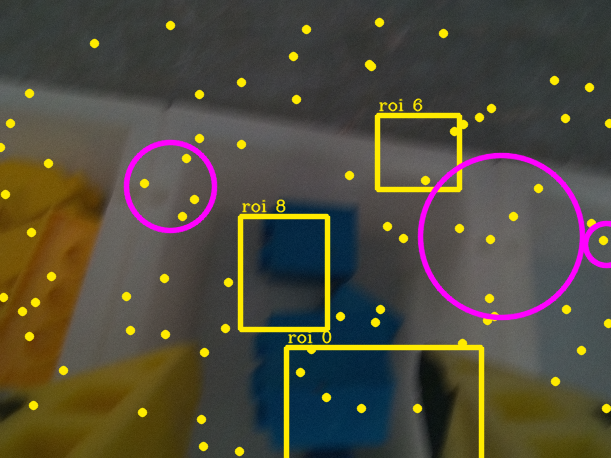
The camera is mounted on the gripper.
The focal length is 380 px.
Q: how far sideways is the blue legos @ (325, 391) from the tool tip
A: Right by 6 mm
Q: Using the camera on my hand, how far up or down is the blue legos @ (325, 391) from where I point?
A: Down by 20 mm
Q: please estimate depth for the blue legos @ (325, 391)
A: 112 mm
